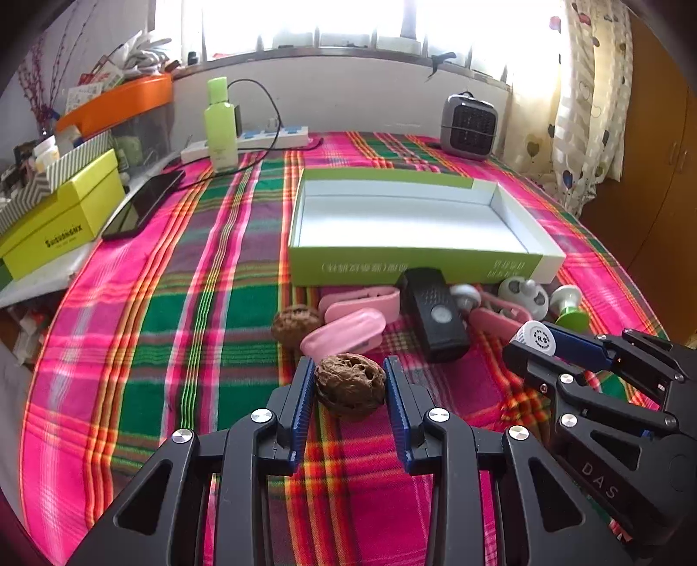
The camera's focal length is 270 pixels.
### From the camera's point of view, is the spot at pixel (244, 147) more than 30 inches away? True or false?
false

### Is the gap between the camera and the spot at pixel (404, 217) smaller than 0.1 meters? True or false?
false

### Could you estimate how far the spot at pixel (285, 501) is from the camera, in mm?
98 millimeters

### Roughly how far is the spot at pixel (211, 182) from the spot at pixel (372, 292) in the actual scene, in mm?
310 millimeters

